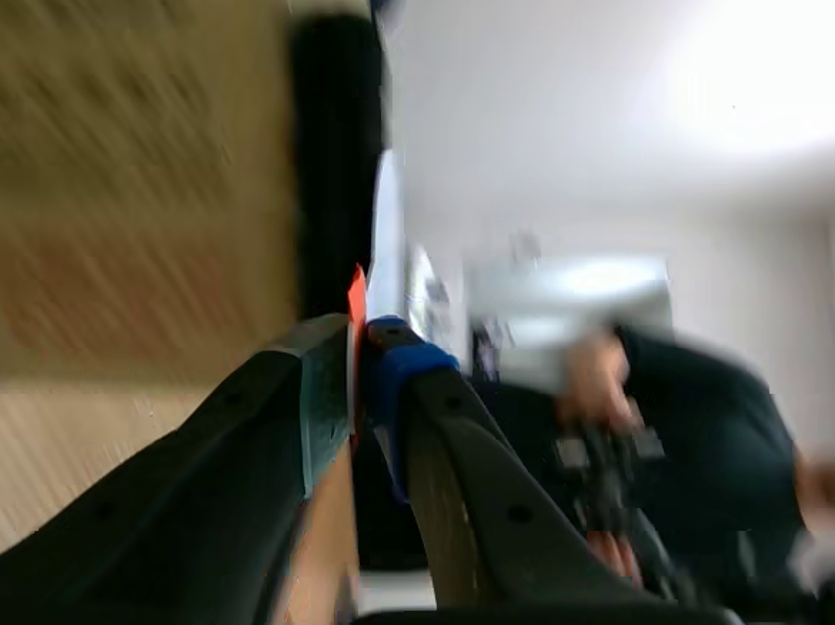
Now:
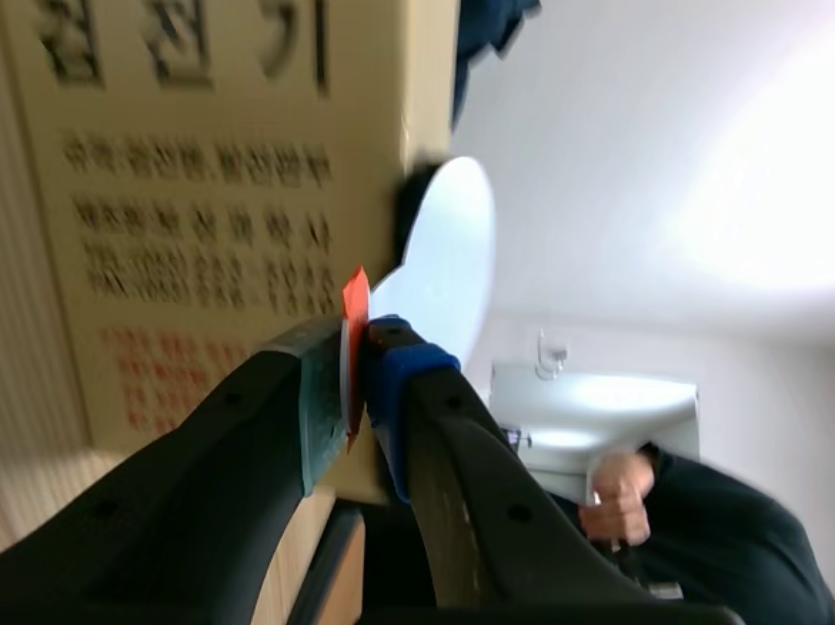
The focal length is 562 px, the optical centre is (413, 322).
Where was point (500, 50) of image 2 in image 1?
out of view
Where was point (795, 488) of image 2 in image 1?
[762, 350]
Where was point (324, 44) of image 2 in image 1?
out of view
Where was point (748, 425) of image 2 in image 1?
[717, 295]
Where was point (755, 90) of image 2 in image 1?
out of view
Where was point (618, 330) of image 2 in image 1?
[588, 212]
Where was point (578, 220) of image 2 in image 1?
[540, 99]
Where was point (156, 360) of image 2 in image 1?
[35, 273]
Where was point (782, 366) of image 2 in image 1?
[750, 233]
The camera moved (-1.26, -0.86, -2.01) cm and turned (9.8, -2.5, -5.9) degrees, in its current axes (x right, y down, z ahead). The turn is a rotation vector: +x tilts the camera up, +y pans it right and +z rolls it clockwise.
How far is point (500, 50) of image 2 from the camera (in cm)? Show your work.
Match in image 1: out of view, so can't triangulate
Depth ≈ 64.6 cm
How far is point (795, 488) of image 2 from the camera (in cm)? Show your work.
Match in image 1: (762, 350)
Lens distortion: small
With the camera's turn undone = (762, 350) rotated by (-9.8, 2.5, 5.9) degrees = (798, 490)
Disparity in x = 798 - 795 = 3 px, too small to triangulate
Depth ≈ 223.4 cm
